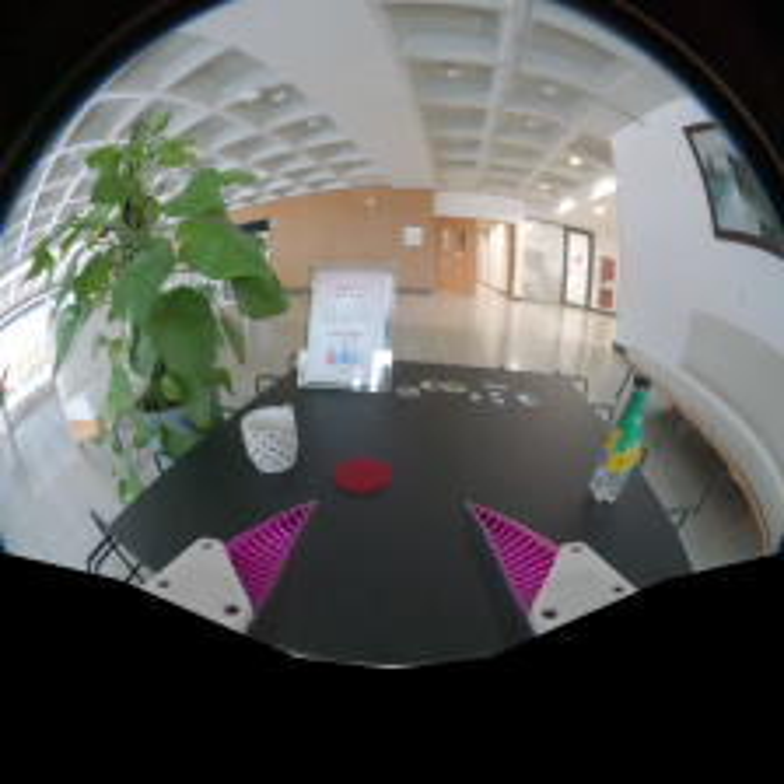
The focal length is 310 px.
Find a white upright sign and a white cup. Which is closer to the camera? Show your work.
White upright sign: pixel (348, 330), depth ≈ 77.6 cm
White cup: pixel (271, 439), depth ≈ 43.2 cm
Compare the depths: 43.2 < 77.6
Closer to the camera: white cup
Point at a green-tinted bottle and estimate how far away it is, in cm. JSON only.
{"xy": [621, 442], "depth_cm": 34.4}
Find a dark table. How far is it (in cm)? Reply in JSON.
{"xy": [421, 561], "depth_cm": 31.7}
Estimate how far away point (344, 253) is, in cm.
739.8
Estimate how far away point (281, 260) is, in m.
7.628
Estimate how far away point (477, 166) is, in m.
4.764
